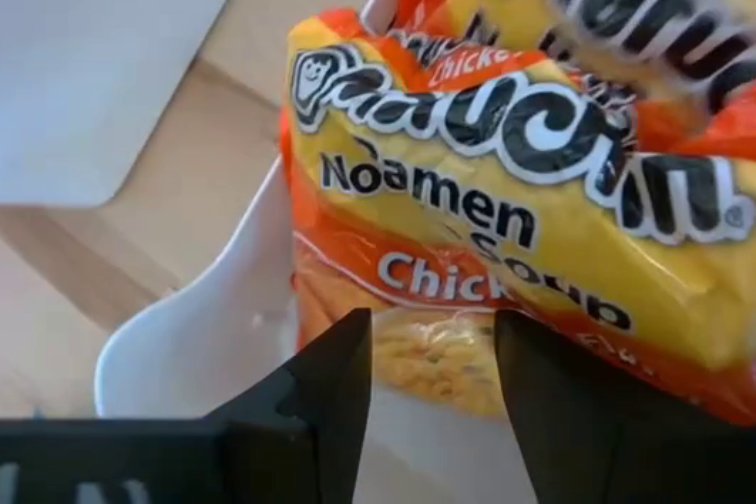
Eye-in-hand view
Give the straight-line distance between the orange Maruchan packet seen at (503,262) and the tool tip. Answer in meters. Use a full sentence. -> The separation between the fingertips and the orange Maruchan packet seen at (503,262) measures 0.035m.
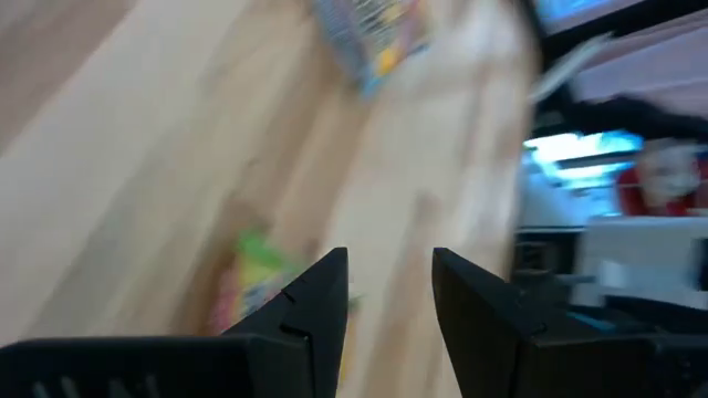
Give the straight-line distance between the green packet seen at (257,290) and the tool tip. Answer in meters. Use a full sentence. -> The separation between the fingertips and the green packet seen at (257,290) measures 0.125m.
